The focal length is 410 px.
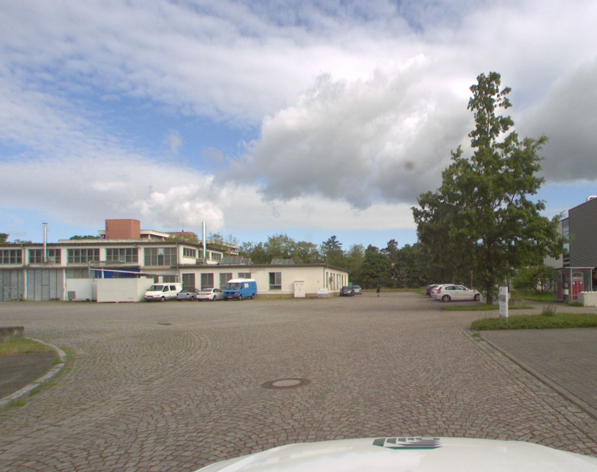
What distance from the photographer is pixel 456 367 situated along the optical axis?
6689 millimetres

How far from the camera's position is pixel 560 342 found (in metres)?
8.44

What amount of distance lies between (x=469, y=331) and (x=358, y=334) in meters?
3.43

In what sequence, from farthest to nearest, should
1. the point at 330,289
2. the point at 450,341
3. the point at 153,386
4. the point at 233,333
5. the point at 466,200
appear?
the point at 330,289, the point at 466,200, the point at 233,333, the point at 450,341, the point at 153,386

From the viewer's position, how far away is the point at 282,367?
26.2 feet

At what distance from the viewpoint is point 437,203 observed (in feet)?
76.0

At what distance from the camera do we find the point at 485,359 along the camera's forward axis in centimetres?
721

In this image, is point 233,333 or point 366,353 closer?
point 366,353

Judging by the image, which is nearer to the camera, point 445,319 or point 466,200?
point 445,319

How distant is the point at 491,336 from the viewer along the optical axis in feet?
33.4

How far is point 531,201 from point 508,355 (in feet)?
53.9

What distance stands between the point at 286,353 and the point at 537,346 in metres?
5.82

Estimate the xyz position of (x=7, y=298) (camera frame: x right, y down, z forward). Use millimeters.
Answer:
(-35855, 8442, 63278)

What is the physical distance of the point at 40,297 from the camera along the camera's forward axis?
62257 millimetres

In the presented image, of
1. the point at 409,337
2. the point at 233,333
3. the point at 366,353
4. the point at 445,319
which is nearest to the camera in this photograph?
the point at 366,353

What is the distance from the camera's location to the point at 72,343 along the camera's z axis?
13948 mm

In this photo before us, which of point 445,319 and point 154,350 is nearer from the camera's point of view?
point 154,350

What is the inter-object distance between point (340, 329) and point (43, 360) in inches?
309

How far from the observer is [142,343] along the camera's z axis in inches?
524

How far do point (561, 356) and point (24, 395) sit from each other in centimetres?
891

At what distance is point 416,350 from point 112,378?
5801 mm

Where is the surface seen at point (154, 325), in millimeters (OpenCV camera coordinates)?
(-6151, 4068, 20391)

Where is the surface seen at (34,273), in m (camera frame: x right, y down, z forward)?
(-32.40, 5.31, 62.72)
